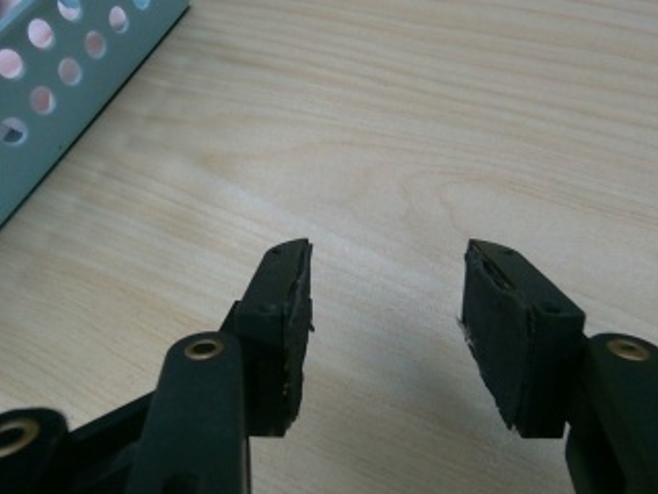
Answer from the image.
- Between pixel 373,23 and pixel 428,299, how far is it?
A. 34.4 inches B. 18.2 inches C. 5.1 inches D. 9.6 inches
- C. 5.1 inches
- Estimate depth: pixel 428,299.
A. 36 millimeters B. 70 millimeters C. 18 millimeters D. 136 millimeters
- D. 136 millimeters
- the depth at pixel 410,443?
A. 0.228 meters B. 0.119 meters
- B. 0.119 meters
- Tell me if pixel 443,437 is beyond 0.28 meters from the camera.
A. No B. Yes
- A. No
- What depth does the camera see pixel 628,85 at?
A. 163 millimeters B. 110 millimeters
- A. 163 millimeters
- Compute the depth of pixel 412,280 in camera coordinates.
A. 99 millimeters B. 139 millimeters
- B. 139 millimeters
